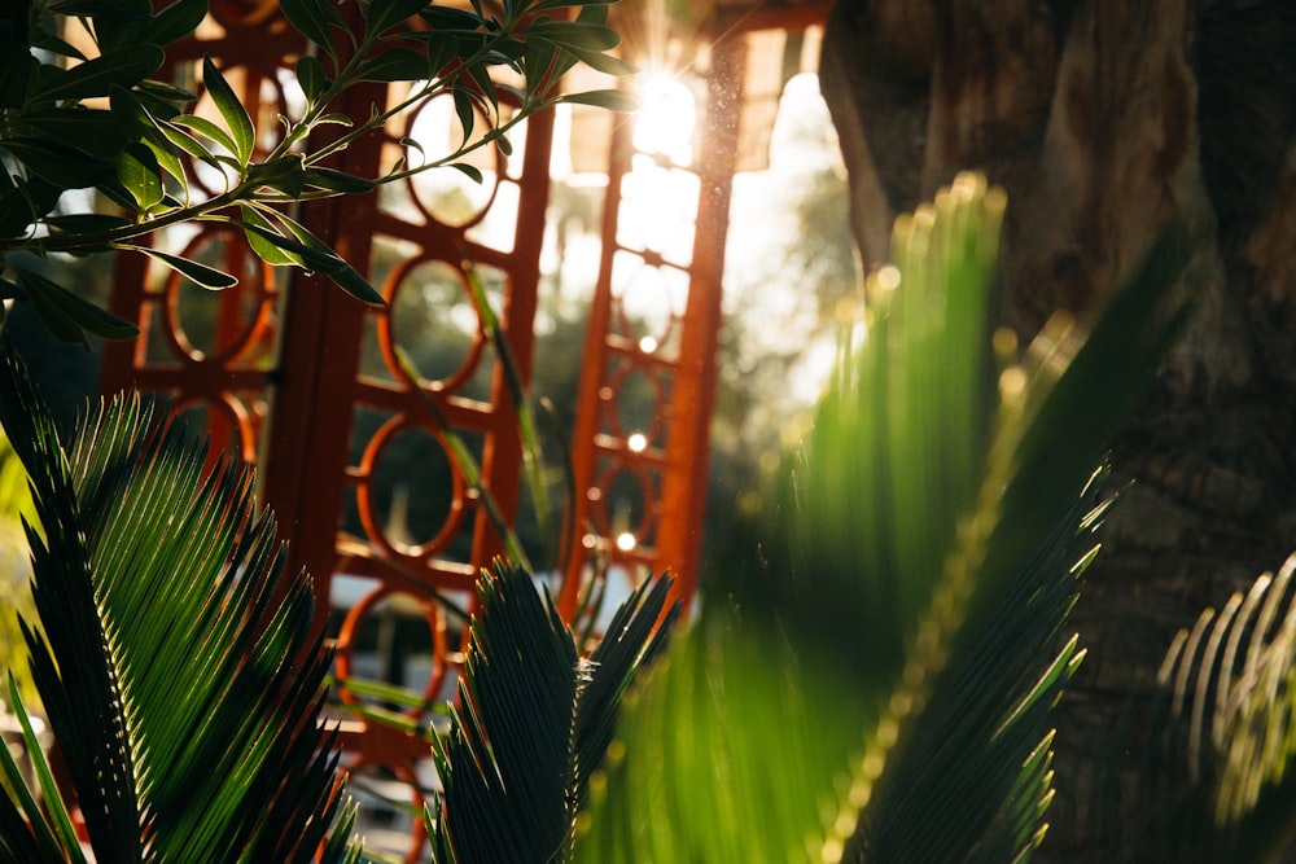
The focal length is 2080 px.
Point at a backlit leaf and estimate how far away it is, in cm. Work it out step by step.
Pixel: (230, 112)
Edges: (205, 56), (250, 158)
Apparent size = √((250 − 205)² + (158 − 56)²) = 111 px
True size ≈ 6.4 cm
Depth = focal length × true size ÷ apparent size = 2080 × 6.4 ÷ 111 = 119.9 cm
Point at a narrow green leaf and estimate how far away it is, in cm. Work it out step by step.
Pixel: (103, 74)
Edges: (31, 99), (162, 55)
Apparent size = √((162 − 31)² + (99 − 55)²) = 138 px
True size ≈ 7.5 cm
Depth = focal length × true size ÷ apparent size = 2080 × 7.5 ÷ 138 = 113.0 cm
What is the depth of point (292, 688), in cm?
127.0
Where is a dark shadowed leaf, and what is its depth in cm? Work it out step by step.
Pixel: (73, 310)
Edges: (18, 281), (132, 338)
Apparent size = √((132 − 18)² + (338 − 281)²) = 127 px
True size ≈ 7.2 cm
Depth = focal length × true size ÷ apparent size = 2080 × 7.2 ÷ 127 = 117.9 cm
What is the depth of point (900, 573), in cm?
89.8
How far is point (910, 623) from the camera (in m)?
0.903
